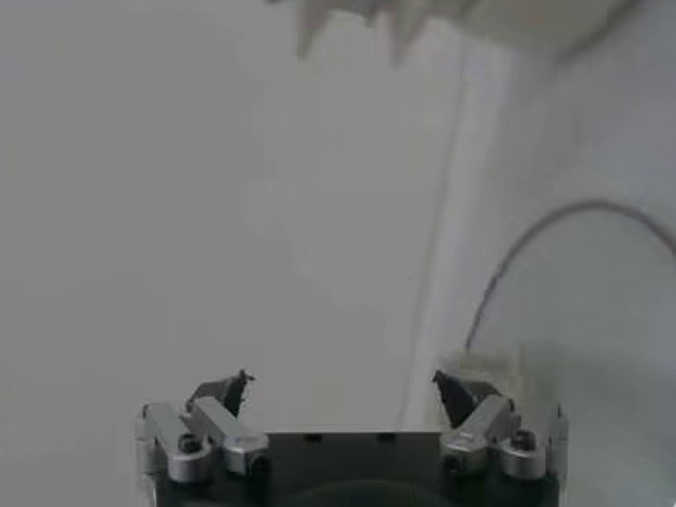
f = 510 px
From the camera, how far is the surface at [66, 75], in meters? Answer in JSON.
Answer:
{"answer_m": 0.582}
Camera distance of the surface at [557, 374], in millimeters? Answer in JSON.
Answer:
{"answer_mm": 300}
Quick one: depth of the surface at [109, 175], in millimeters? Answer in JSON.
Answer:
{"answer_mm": 589}
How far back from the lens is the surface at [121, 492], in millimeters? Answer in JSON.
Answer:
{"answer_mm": 584}
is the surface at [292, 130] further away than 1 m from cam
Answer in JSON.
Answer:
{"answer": false}
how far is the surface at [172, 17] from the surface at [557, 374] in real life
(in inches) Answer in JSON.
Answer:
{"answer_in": 22.4}
